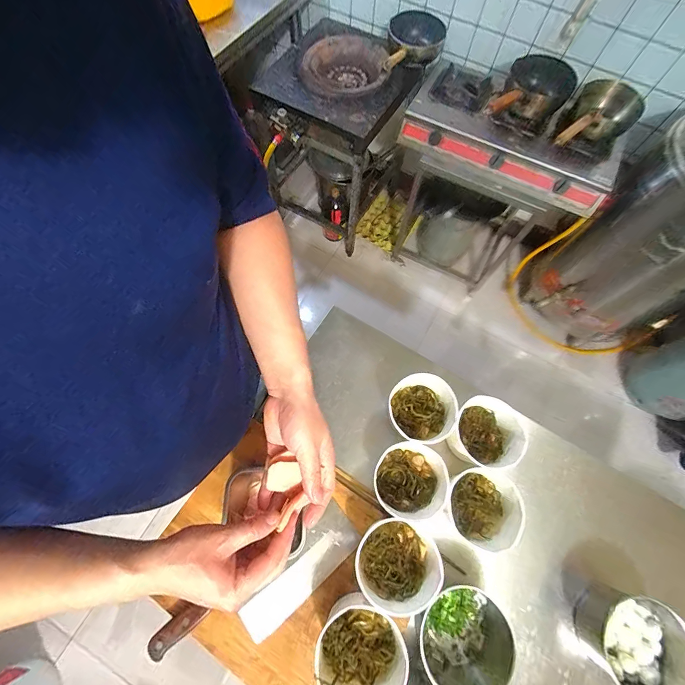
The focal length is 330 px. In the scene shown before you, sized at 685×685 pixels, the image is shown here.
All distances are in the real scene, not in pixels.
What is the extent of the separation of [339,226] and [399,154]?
46.2cm

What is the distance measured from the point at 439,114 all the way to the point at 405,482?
1152 millimetres

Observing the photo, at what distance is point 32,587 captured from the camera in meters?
0.284

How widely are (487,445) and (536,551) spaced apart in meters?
0.196

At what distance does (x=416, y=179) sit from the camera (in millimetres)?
1611

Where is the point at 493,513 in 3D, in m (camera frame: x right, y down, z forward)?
(0.253, 0.286, 0.551)

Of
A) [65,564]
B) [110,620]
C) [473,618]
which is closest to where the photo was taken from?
[65,564]

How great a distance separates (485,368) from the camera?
5.632ft

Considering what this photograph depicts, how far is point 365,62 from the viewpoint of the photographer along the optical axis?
3.813 feet

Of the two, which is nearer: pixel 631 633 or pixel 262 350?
pixel 262 350

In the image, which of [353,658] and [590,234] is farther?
[590,234]

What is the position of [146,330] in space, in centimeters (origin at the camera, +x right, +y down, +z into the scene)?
(-13.3, -0.8, 22.3)

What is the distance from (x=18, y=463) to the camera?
0.658ft

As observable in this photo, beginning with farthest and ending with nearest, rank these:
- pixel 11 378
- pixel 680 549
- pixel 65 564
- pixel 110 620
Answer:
pixel 110 620 > pixel 680 549 > pixel 65 564 > pixel 11 378

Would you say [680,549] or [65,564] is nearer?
[65,564]

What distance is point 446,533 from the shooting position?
559 millimetres

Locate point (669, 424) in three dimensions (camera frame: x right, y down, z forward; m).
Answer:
(1.347, 0.338, 1.356)

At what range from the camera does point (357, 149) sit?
112.2 centimetres

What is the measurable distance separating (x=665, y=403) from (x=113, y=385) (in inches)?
70.96

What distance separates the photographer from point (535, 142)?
104.1 centimetres

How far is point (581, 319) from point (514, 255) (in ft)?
1.994

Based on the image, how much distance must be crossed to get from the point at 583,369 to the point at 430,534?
141.1cm

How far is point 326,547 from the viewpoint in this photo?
0.545 m
